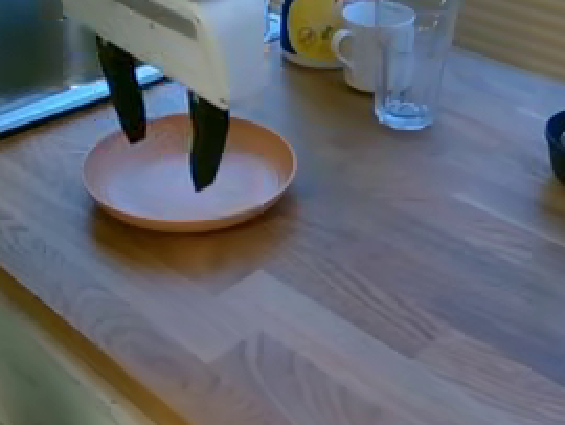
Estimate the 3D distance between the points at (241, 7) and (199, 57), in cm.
4.5
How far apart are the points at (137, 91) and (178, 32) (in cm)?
13.1
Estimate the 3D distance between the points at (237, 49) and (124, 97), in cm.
16.7
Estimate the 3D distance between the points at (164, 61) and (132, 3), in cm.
4.5
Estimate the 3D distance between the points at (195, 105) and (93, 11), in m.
0.112
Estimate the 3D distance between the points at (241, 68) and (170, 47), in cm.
5.9
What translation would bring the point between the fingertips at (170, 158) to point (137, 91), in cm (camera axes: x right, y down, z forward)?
-2.6, -5.2, -0.1
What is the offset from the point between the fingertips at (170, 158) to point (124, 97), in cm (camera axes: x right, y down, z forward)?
-3.5, -4.7, -0.7
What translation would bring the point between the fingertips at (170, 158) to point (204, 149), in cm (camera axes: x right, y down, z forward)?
3.1, -0.4, -6.0
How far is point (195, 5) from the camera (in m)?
0.483
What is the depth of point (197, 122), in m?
0.568
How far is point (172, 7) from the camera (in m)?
0.521
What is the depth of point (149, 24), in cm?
54.6
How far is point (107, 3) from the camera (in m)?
0.576
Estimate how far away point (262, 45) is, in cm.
51.2
